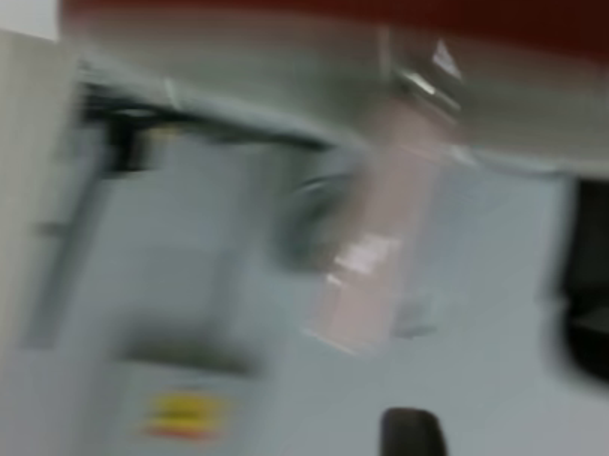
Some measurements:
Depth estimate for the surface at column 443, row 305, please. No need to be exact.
Depth: 234 centimeters.
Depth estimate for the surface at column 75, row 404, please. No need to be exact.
Depth: 267 centimeters.
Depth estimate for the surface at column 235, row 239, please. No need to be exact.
Depth: 261 centimeters.
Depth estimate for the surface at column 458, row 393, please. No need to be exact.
Depth: 235 centimeters.
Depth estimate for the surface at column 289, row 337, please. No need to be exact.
Depth: 270 centimeters.
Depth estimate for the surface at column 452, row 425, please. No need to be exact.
Depth: 236 centimeters.
